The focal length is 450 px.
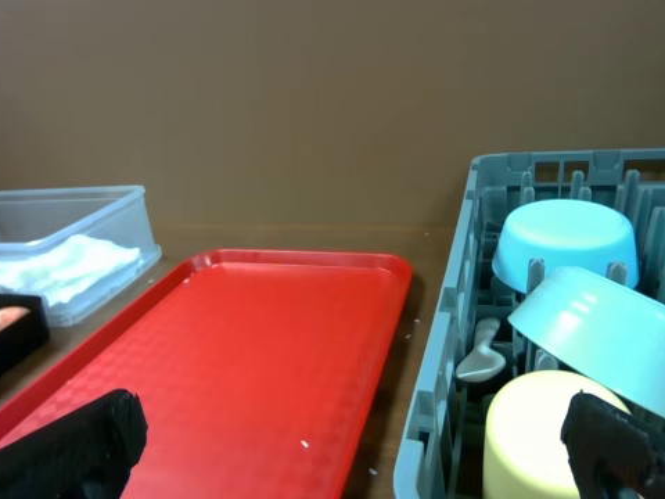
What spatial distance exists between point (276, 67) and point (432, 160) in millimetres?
239

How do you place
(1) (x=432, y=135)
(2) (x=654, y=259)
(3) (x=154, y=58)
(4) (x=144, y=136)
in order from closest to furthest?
(2) (x=654, y=259) < (1) (x=432, y=135) < (3) (x=154, y=58) < (4) (x=144, y=136)

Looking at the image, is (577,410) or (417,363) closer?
(577,410)

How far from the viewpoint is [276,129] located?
0.634m

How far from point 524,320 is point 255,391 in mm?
222

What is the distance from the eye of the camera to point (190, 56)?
2.047ft

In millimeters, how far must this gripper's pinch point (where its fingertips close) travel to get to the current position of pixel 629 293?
198

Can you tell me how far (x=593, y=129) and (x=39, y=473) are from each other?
584mm

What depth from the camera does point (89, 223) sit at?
20.31 inches

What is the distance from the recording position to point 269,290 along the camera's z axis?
1.697 ft

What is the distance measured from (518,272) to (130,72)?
60.8 centimetres

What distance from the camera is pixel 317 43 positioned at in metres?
0.562

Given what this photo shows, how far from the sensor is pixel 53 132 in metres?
0.765

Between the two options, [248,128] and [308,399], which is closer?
[308,399]

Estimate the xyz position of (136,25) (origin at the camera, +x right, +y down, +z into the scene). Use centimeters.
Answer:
(-27.1, -31.0, 63.0)

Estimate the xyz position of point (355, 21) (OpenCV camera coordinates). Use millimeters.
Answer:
(28, -274, 536)

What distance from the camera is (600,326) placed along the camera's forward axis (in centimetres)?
22.4

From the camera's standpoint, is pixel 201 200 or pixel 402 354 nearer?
pixel 402 354

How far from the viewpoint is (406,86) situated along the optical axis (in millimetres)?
551

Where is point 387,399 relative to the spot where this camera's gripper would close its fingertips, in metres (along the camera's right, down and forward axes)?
(0.038, 0.081, 0.249)

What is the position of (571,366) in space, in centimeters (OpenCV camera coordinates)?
(12.1, 5.9, 22.2)

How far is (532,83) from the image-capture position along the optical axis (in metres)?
0.505

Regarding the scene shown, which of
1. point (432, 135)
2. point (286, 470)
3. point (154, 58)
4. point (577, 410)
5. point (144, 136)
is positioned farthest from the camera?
point (144, 136)

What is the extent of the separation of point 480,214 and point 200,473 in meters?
0.355

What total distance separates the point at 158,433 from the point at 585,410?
1.103 ft

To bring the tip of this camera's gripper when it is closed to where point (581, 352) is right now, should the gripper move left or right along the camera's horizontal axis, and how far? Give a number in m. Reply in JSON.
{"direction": "right", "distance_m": 0.123}

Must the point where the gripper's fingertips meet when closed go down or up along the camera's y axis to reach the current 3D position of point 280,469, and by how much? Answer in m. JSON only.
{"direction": "down", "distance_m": 0.112}
